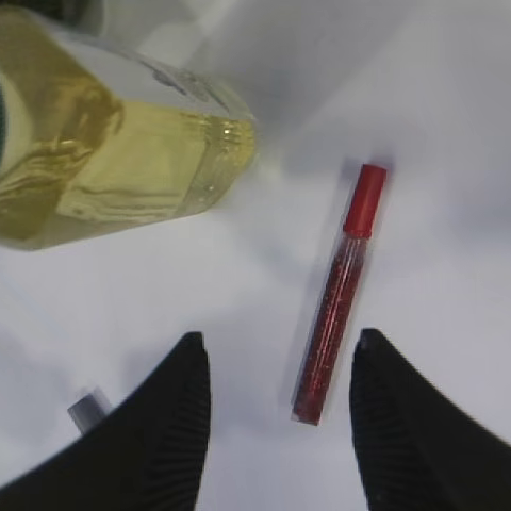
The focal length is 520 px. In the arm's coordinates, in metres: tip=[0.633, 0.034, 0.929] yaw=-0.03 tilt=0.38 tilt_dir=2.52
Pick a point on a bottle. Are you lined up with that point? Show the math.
Bottle: at (75, 137)
Where the gripper would land: (358, 234)
Gap right in the image ≈ -0.061 m
Gap up in the image ≈ 0.046 m
Image right, in the arm's axes = (cos(yaw), sin(yaw)) = (cos(-0.03), sin(-0.03)) = (1.000, -0.030)
Image up, in the arm's axes = (-sin(yaw), cos(yaw)) = (0.030, 1.000)
Move = gap right × image right + gap up × image up = -0.061 × (1.000, -0.030) + 0.046 × (0.030, 1.000) = (-0.060, 0.048) m
New position = tip + move = (0.633, 0.034) + (-0.060, 0.048) = (0.573, 0.082) m
Length of the move = √((-0.060)² + 0.048²) = 0.077 m
Lined up (within 0.02 m)? 0.077 ≥ 0.02, so no
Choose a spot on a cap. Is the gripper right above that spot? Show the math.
Cap: at (359, 223)
Where the gripper would land: (358, 234)
Gap right in the image ≈ 0.000 m
Gap up in the image ≈ 0.006 m
Image right, in the arm's axes = (cos(yaw), sin(yaw)) = (cos(-0.03), sin(-0.03)) = (1.000, -0.030)
Image up, in the arm's axes = (-sin(yaw), cos(yaw)) = (0.030, 1.000)
Move = gap right × image right + gap up × image up = 0.000 × (1.000, -0.030) + 0.006 × (0.030, 1.000) = (0.000, 0.006) m
New position = tip + move = (0.633, 0.034) + (0.000, 0.006) = (0.633, 0.040) m
Length of the move = √(0.000² + 0.006²) = 0.006 m
Lined up (within 0.02 m)? 0.006 < 0.02, so yes
